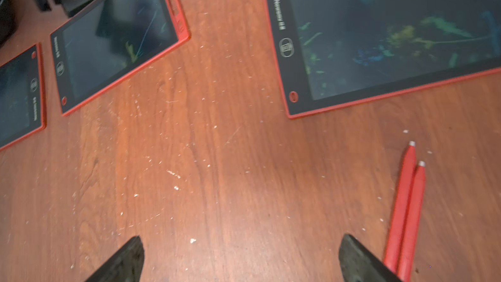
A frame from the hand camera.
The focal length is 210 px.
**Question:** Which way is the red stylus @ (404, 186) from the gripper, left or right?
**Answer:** Right

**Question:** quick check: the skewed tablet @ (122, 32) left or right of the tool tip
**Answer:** Left

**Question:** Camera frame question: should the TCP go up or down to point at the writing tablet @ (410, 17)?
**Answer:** Up

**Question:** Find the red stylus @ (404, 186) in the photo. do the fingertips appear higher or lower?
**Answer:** Lower

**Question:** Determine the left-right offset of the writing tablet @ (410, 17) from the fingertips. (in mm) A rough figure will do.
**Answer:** Right: 160 mm

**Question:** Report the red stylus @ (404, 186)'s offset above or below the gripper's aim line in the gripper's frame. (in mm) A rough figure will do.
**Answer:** Down: 36 mm

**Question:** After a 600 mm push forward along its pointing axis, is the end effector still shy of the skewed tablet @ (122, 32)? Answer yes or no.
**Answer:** No

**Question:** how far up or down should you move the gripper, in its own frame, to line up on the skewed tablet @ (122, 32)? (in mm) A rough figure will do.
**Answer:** Up: 65 mm

